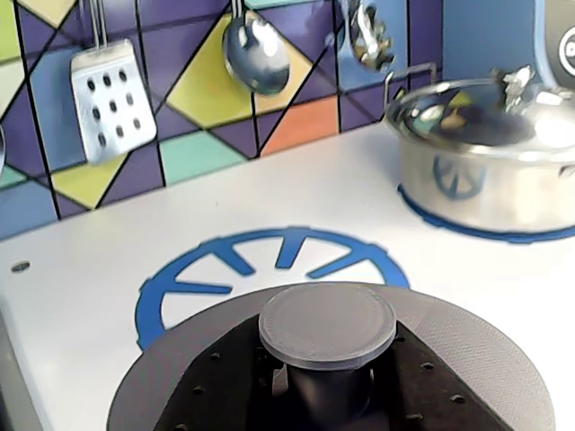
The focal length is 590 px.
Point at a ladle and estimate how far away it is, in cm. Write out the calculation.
Pixel: (255, 53)
Edge pixels: (226, 28), (287, 80)
Size in the image = sqrt((287 - 226)^2 + (80 - 28)^2) = 80 px
Real size ≈ 4.3 cm
Depth = focal length * real size / size in the image = 590 * 4.3 / 80 = 31.7 cm
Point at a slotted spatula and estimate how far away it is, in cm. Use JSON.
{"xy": [111, 94], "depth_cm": 27.8}
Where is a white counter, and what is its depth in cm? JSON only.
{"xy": [100, 268], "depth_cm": 24.8}
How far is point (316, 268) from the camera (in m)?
0.232
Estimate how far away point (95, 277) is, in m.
0.242
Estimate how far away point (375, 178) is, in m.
0.314
